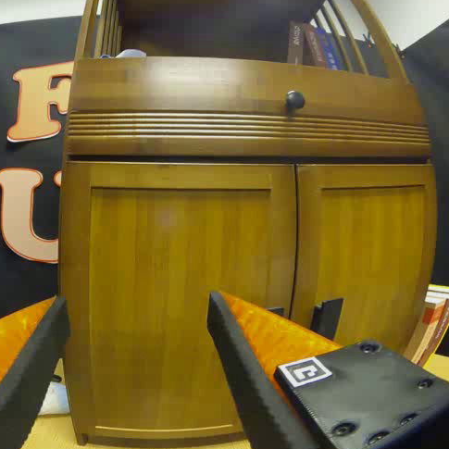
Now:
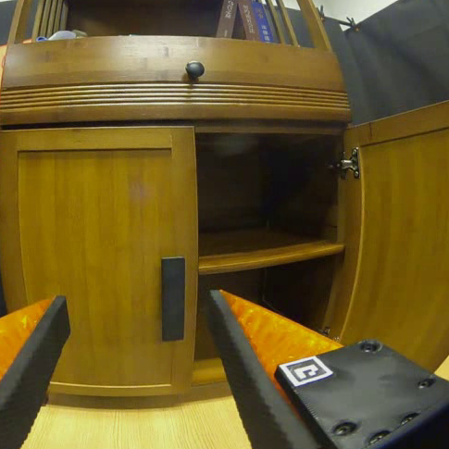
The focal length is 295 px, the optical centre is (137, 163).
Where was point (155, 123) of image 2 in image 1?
[252, 160]
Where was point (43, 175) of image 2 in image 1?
[121, 215]
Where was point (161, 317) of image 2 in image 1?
hidden
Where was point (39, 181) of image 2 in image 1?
[116, 222]
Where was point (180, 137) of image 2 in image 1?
[280, 176]
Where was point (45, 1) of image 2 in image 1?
[106, 17]
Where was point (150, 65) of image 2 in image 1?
[244, 93]
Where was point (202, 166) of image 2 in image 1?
hidden
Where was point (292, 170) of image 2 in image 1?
hidden
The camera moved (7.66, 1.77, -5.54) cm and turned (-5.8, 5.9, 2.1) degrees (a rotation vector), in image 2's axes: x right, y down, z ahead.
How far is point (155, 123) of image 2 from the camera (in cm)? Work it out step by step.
In image 1: (252, 160)
Lens distortion: too large to triangulate
Depth by eye: about 40.3 cm
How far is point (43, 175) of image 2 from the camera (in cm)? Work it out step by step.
In image 1: (121, 215)
Lens distortion: too large to triangulate
Depth by eye: about 38.1 cm
